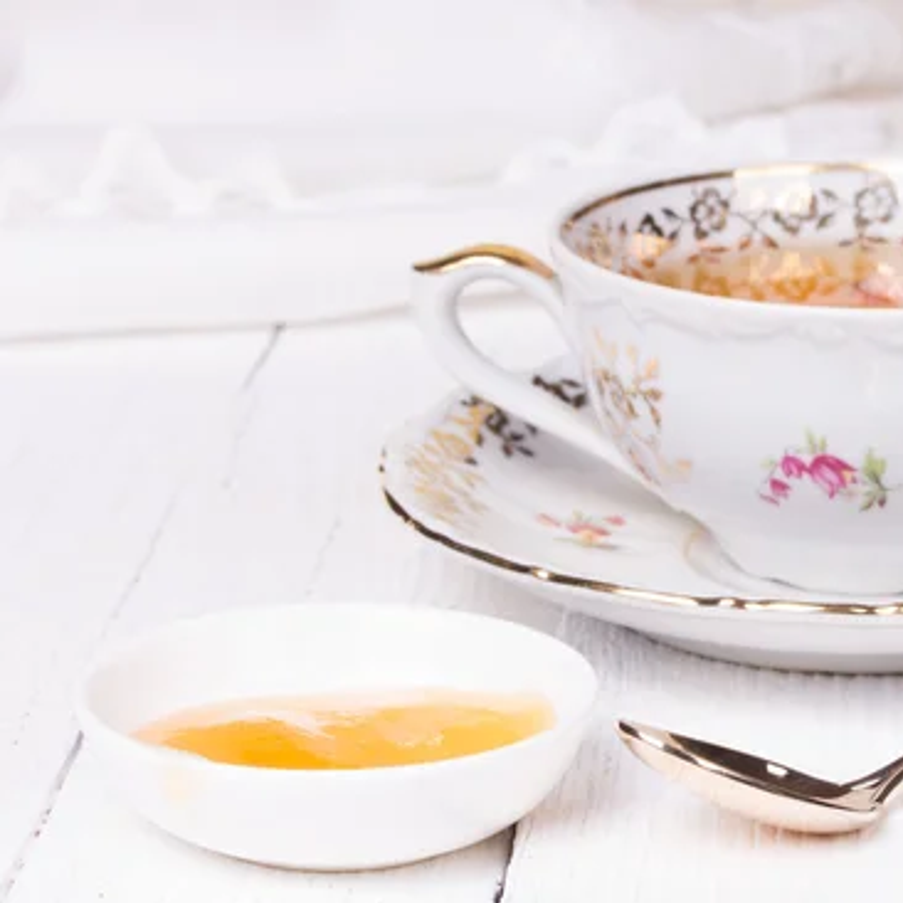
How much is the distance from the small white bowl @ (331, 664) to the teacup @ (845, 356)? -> 3.4 inches
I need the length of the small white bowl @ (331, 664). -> 2.6 inches
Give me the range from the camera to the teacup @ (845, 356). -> 20.8 inches
